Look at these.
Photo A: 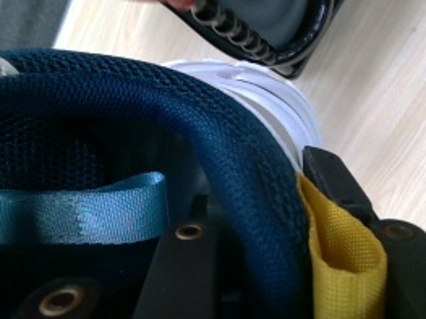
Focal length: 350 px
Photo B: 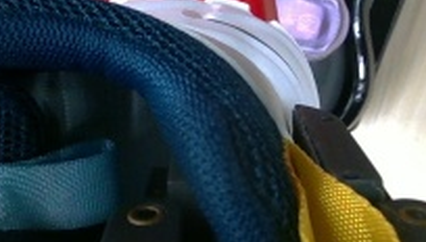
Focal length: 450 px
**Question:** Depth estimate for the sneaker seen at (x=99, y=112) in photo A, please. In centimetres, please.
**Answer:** 8.4

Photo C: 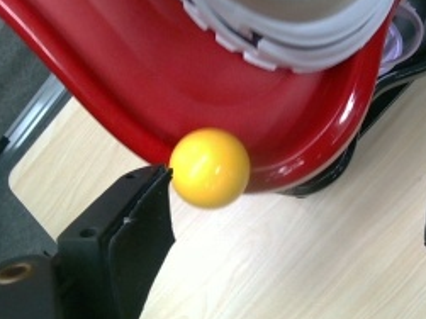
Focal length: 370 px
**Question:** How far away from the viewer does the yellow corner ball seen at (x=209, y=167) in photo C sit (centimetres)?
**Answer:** 13.8

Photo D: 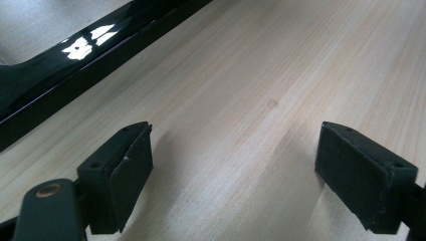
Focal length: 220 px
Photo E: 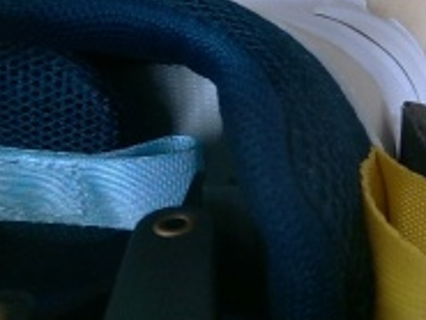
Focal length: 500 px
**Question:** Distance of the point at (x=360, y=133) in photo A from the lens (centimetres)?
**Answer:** 41.1

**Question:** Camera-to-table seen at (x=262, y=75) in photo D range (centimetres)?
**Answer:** 13.0

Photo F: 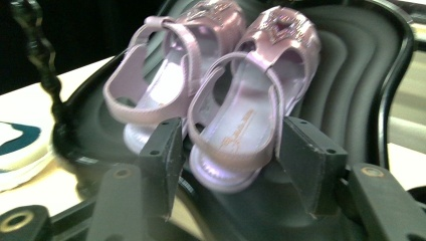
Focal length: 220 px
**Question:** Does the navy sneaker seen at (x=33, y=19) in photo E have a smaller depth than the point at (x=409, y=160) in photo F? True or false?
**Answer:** true

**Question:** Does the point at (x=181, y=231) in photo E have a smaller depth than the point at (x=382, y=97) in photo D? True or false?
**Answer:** true

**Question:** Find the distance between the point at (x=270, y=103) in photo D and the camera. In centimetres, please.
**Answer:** 12.1

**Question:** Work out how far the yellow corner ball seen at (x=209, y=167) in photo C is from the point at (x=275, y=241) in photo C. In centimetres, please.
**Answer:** 35.7

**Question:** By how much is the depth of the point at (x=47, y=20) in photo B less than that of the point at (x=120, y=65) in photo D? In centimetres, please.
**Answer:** 5.0

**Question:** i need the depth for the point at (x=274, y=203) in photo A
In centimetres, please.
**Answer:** 7.3

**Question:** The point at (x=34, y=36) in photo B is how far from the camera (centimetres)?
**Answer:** 8.1

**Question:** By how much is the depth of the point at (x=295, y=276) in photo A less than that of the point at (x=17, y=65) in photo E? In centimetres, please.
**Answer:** 2.2

